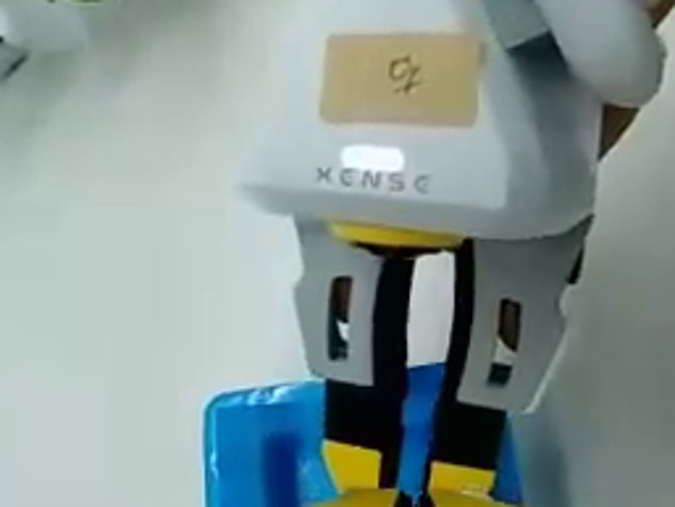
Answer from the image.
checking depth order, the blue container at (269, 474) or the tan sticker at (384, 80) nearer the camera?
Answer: the tan sticker
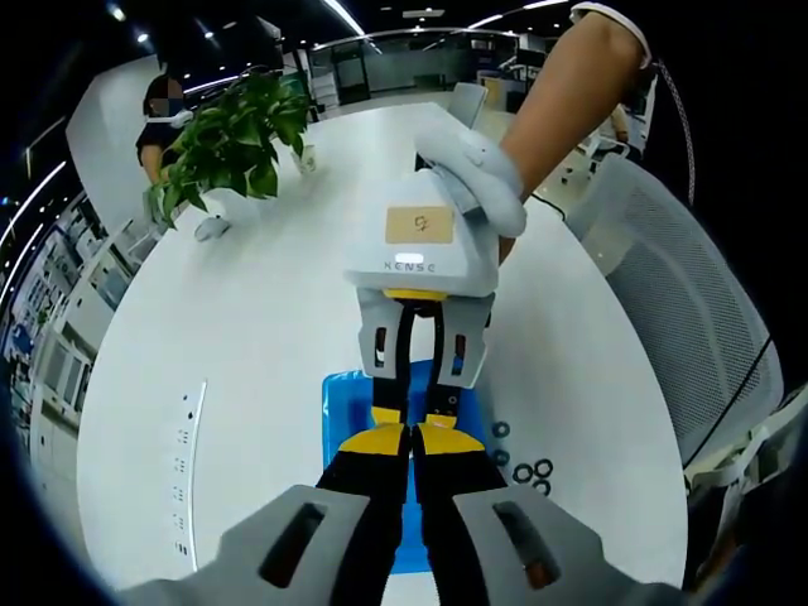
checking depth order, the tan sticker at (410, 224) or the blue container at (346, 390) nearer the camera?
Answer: the tan sticker
